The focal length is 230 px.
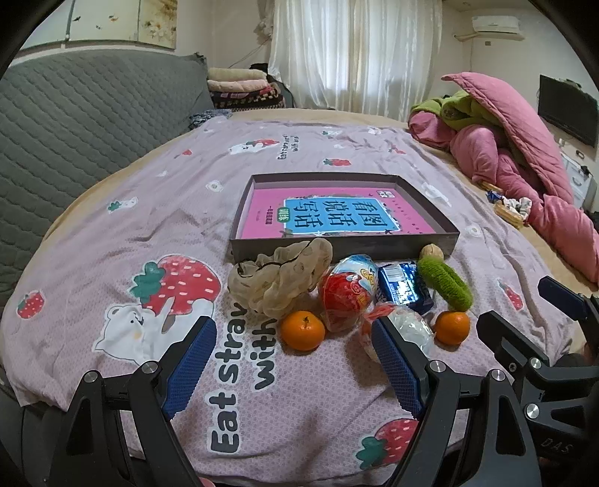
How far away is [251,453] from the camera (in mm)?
124

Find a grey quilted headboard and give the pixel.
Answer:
(75,123)

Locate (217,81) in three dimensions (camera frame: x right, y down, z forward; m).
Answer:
(-0.649, -1.457, 1.426)

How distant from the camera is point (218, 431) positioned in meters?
0.14

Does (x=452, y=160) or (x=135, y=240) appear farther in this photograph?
(x=452, y=160)

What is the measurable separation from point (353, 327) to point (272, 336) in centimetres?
7.7

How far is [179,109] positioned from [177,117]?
0.225ft

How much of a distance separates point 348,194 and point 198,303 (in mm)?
321

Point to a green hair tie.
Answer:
[445,283]

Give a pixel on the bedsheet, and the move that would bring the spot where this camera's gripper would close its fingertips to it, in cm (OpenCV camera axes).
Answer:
[112, 224], offset (-34.2, -9.5, 19.8)

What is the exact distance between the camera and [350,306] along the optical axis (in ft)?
0.62

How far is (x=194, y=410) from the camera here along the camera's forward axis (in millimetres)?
144

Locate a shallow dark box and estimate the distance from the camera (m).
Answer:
(344, 245), 0.259 m

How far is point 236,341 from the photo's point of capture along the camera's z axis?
194mm

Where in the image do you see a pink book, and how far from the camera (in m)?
(333, 213), 0.352 m

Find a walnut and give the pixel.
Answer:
(431,251)

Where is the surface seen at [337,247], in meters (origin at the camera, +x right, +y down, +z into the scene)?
(0.047, -0.011, 0.260)

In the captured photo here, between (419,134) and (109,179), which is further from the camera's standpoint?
(419,134)

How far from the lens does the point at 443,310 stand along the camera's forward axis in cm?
21.8

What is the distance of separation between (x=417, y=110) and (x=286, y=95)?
181.9 centimetres

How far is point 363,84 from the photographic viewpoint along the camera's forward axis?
83.67 inches

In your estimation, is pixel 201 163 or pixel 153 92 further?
pixel 153 92

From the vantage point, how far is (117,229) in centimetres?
31.8
